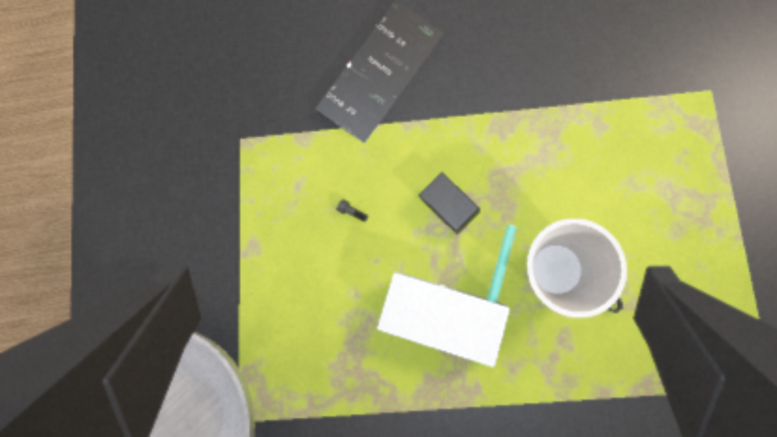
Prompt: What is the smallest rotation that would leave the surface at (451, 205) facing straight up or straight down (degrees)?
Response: 0

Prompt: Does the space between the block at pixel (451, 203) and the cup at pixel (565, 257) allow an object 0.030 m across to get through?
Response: Yes.

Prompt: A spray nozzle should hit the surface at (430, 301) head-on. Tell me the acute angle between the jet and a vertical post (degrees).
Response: 0

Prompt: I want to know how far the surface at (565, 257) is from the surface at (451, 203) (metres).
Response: 0.109

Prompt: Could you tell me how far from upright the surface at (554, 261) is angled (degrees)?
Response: 90

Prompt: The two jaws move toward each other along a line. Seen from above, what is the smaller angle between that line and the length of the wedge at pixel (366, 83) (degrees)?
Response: 56

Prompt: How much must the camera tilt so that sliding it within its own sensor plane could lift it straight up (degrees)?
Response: 78

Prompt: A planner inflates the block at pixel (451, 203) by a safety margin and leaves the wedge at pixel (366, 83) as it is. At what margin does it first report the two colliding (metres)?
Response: 0.076

